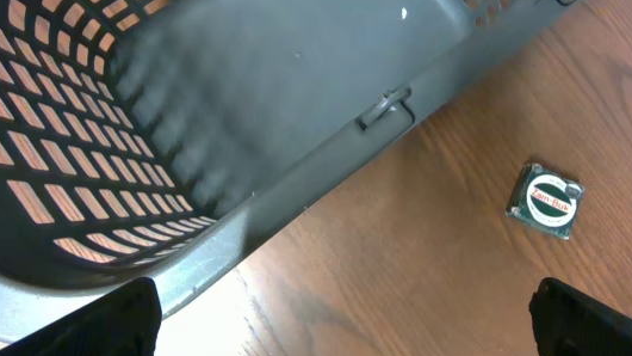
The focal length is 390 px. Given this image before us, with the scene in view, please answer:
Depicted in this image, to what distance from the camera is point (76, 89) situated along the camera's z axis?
332 mm

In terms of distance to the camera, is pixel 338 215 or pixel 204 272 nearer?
pixel 204 272

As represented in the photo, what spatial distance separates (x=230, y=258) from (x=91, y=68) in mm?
332

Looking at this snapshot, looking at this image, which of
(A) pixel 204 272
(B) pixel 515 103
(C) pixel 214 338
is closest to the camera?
(A) pixel 204 272

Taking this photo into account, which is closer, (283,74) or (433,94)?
(433,94)

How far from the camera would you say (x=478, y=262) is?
41.2 cm

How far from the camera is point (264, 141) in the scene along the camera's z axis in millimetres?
409

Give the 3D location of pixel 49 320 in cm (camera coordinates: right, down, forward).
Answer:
(-8.4, 4.5, 12.9)

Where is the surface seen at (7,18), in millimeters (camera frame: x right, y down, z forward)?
(-209, -109, 273)

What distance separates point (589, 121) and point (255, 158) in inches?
15.42

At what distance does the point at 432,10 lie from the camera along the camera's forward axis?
0.433 m

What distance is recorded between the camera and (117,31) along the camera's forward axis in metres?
0.398

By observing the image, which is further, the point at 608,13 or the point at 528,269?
the point at 608,13

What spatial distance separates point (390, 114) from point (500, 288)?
344 millimetres

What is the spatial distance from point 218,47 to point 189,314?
280mm

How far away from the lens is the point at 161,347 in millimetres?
399

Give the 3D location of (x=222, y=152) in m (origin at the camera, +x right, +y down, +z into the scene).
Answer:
(-0.096, -0.027, 0.406)

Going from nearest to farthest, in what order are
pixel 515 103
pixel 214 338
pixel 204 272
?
pixel 204 272 < pixel 214 338 < pixel 515 103

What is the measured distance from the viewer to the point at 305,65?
1.380ft

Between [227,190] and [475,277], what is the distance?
0.914 ft

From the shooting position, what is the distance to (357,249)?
16.26 inches

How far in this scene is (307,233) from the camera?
41.5 cm

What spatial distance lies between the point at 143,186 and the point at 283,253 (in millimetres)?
153
